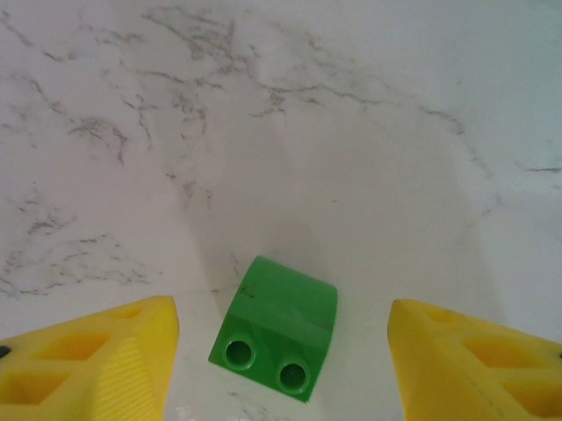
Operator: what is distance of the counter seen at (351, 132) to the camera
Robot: 13.1 cm or so.
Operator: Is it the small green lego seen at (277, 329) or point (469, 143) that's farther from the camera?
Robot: The more distant is point (469, 143).
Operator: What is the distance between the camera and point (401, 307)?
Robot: Depth: 8.7 cm.
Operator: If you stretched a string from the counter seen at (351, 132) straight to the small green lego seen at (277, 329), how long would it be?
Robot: It comes to 7.7 cm.
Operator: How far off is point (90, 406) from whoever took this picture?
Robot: Somewhere near 5.6 cm.
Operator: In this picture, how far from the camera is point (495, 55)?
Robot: It's 13.1 cm away.
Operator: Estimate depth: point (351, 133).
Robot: About 13.1 cm from the camera.
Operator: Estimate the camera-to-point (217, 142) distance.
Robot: I'd estimate 13.3 cm.
